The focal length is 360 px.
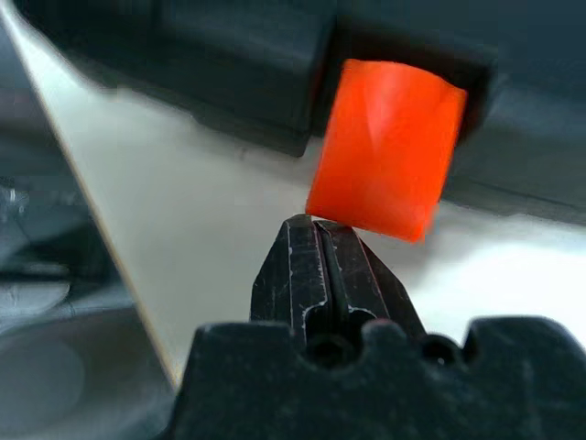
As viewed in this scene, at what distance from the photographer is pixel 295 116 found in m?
0.097

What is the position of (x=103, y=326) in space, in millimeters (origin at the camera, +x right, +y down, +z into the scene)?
(-133, 78, 257)

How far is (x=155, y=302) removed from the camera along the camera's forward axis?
12.5 cm

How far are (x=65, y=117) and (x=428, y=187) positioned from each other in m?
0.135

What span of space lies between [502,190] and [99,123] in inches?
5.60

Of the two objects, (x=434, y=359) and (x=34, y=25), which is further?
(x=34, y=25)

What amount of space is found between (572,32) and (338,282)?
79 millimetres

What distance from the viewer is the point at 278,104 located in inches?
3.73

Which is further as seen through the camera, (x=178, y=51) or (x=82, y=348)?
(x=82, y=348)

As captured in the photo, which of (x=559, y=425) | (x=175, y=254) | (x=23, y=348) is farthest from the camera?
(x=23, y=348)

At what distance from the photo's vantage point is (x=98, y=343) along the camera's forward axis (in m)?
0.246

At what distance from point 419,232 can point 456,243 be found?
5.2cm

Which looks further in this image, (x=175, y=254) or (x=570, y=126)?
(x=175, y=254)

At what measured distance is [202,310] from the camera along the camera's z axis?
0.406ft

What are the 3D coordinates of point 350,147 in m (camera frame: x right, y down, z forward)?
(0.014, -0.016, 0.083)

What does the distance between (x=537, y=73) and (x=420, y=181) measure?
0.035 m

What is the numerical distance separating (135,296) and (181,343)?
2.3 centimetres

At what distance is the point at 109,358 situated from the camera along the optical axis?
0.802ft

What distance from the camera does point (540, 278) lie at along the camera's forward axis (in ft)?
0.420

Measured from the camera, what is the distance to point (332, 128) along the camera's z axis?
0.084m

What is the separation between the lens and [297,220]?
0.102 meters

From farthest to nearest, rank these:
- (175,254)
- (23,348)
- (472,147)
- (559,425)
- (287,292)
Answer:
(23,348) > (175,254) > (472,147) > (287,292) > (559,425)

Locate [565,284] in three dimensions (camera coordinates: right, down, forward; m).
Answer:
(0.098, 0.024, 0.128)
